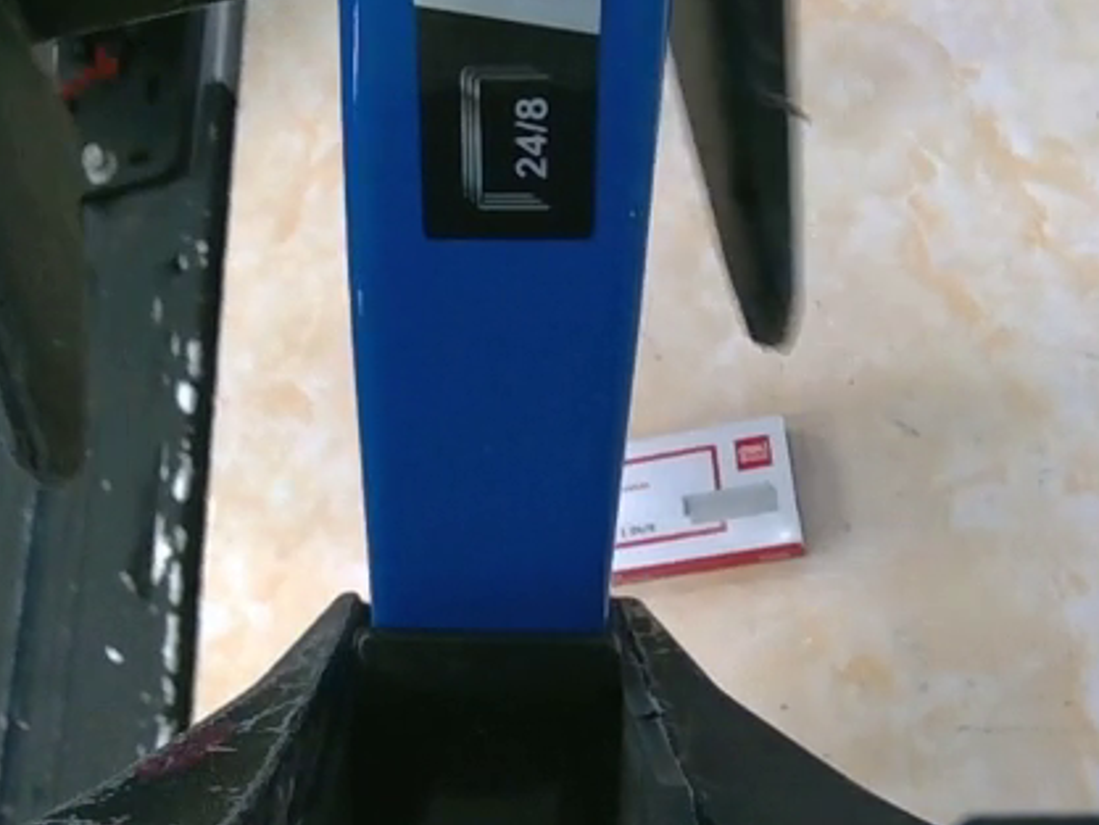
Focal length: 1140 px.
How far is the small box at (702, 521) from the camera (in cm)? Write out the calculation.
Physical size: about 4.1 cm
Edges: (688, 432), (711, 570)
Size in the image = sqrt((711 - 688)^2 + (570 - 432)^2) = 140 px
Depth = focal length * physical size / size in the image = 1140 * 4.1 / 140 = 33.4 cm
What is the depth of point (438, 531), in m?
0.111
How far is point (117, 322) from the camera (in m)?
0.436
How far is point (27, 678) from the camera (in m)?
0.387
